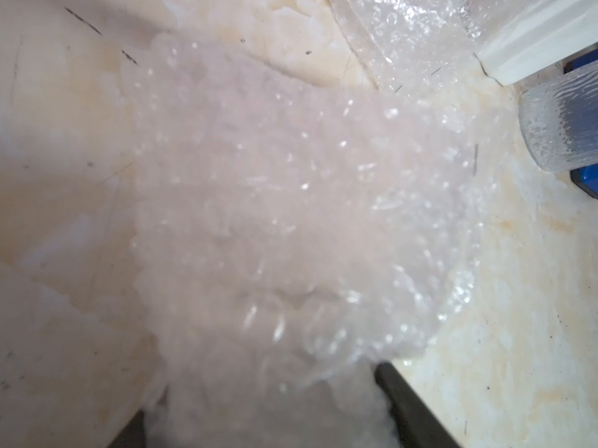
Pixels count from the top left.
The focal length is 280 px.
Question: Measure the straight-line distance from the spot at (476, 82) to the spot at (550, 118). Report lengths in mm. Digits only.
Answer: 81

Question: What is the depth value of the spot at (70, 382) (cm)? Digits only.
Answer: 9.2

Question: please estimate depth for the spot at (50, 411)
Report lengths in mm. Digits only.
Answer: 89

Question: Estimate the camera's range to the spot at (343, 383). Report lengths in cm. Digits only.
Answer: 8.0

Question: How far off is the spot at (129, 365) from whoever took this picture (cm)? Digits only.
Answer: 10.1

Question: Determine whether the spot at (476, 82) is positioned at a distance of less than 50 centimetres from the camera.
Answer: yes

